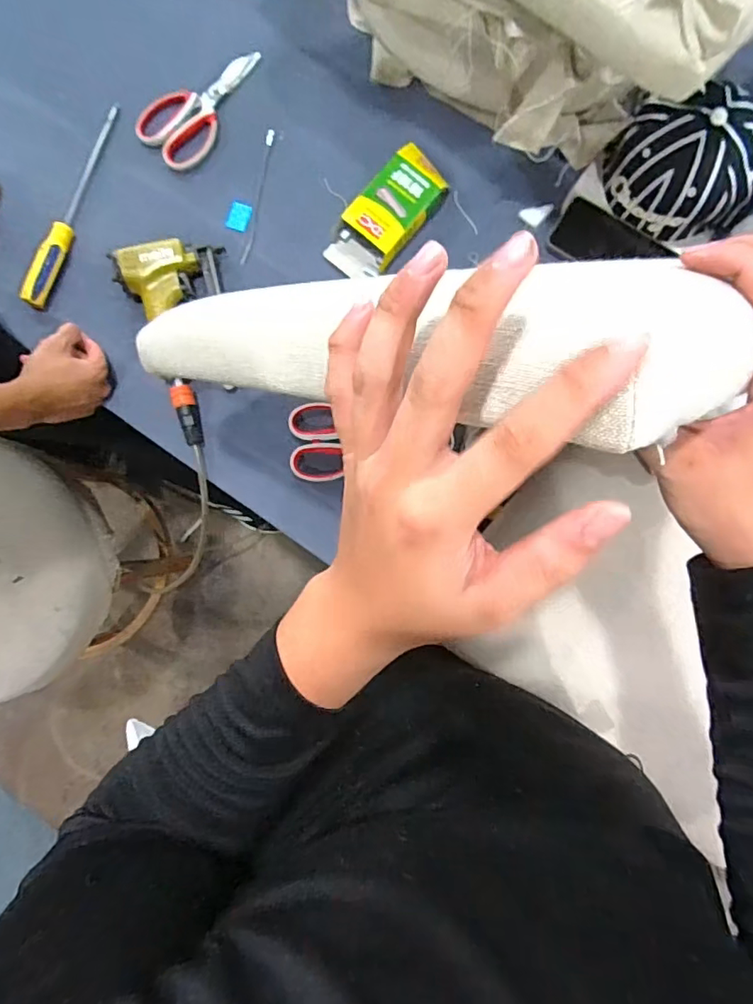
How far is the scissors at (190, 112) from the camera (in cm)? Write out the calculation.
Edges: (160, 152), (260, 52)
Actual size across the line of sight ≈ 18.7 cm
Size in the image = √((260 - 160)² + (152 - 52)²) = 141 px
Focal length ≈ 540 px
Distance = focal length × actual size / size in the image = 540 × 18.7 / 141 = 71.6 cm
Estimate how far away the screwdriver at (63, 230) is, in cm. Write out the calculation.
Edges: (117, 105), (30, 306)
Actual size across the line of sight ≈ 28.4 cm
Size in the image = √((117 - 30)² + (306 - 105)²) = 219 px
Distance = focal length × actual size / size in the image = 540 × 28.4 / 219 = 70.0 cm
